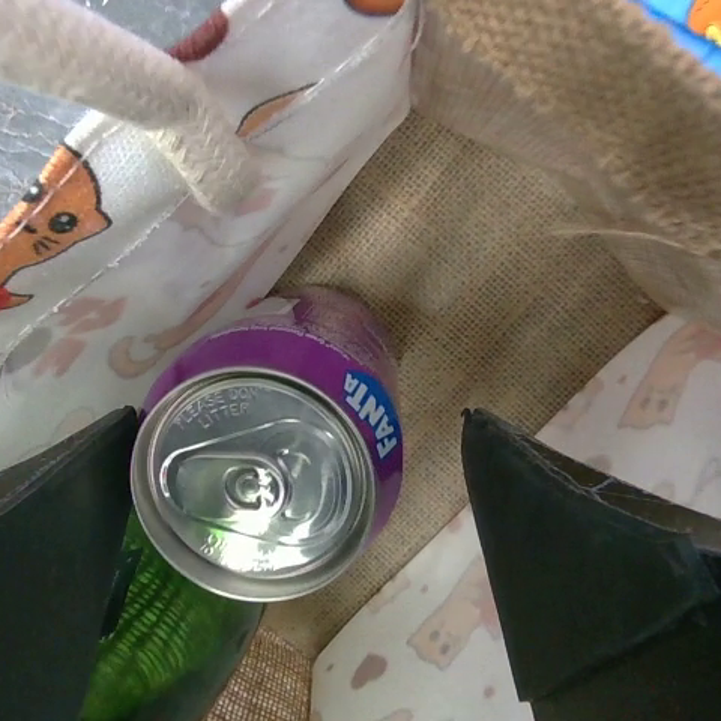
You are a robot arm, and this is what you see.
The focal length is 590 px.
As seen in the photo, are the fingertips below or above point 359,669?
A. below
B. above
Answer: B.
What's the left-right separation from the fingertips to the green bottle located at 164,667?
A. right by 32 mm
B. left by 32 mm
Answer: B.
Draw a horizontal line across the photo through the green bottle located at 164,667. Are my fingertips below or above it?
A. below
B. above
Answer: B.
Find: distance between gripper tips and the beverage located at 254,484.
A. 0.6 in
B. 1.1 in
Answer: B.
